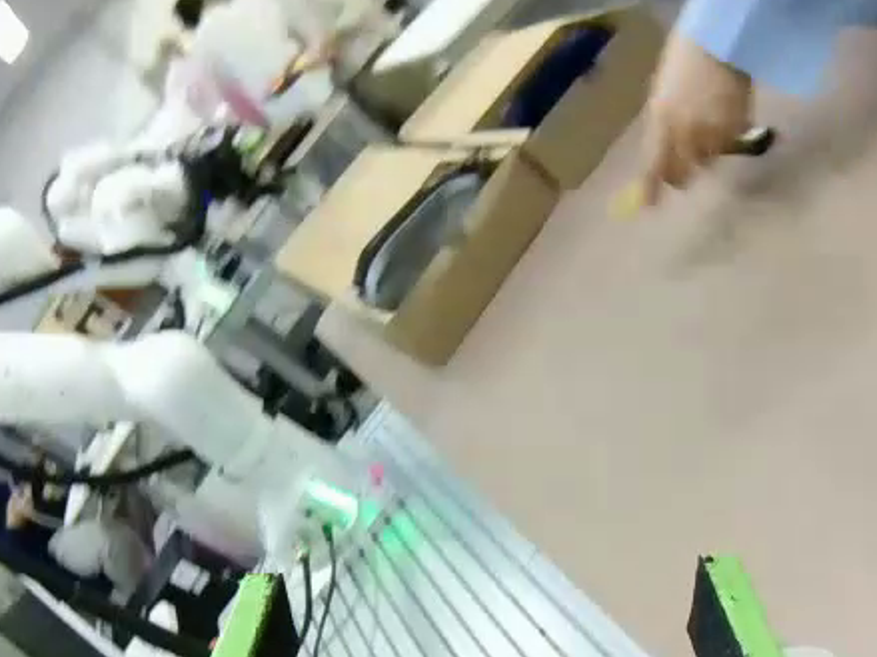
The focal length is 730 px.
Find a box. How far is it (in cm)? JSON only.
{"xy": [440, 310], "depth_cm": 79.0}
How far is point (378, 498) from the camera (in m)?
1.027
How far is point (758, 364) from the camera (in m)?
0.487
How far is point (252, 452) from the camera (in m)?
0.960
